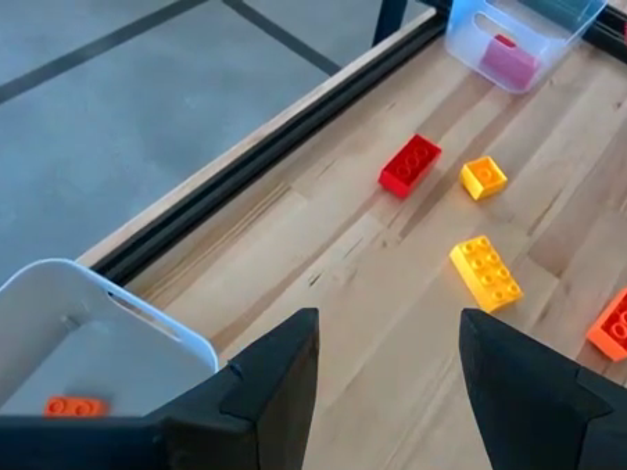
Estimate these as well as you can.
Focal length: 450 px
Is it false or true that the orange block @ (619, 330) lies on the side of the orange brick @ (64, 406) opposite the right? False
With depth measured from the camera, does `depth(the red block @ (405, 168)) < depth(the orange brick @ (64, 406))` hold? No
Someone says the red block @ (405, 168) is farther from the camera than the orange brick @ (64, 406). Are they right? Yes
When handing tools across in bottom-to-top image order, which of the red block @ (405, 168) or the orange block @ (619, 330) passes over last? The red block
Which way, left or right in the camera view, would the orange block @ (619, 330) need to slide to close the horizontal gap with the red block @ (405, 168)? Left
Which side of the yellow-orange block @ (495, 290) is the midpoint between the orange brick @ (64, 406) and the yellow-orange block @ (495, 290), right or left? Left
